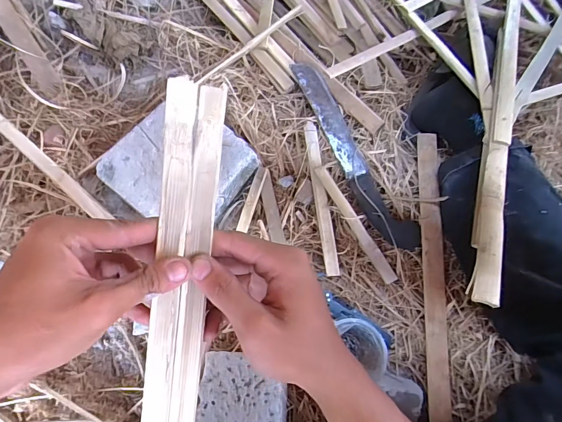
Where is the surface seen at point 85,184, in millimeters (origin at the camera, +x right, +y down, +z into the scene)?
(-357, -48, 671)

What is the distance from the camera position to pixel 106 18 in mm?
778

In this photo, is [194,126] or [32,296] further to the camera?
[194,126]

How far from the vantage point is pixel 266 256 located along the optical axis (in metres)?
0.252

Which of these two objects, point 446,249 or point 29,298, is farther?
point 446,249

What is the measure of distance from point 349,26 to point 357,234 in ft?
1.407

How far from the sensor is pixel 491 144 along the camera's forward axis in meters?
0.490

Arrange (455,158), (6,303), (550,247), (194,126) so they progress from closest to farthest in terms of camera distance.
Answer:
(6,303)
(194,126)
(550,247)
(455,158)

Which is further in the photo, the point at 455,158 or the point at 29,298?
the point at 455,158

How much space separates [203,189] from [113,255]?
0.286 feet

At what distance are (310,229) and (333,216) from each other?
4.4cm

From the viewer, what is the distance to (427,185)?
0.588m

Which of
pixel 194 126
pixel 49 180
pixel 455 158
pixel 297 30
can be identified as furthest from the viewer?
pixel 297 30

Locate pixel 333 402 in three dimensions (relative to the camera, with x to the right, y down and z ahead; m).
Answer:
(0.035, 0.129, 0.247)

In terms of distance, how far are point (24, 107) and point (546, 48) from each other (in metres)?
0.957

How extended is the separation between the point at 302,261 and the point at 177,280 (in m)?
0.084

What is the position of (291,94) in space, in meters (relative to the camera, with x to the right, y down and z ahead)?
(0.021, -0.223, 0.704)

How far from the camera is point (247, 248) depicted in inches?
10.02

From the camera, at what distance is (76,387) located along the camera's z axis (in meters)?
0.537

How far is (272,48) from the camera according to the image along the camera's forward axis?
73.1 centimetres

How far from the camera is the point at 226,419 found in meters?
0.465

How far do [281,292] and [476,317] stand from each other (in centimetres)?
40.1

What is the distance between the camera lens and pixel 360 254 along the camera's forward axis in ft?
1.932
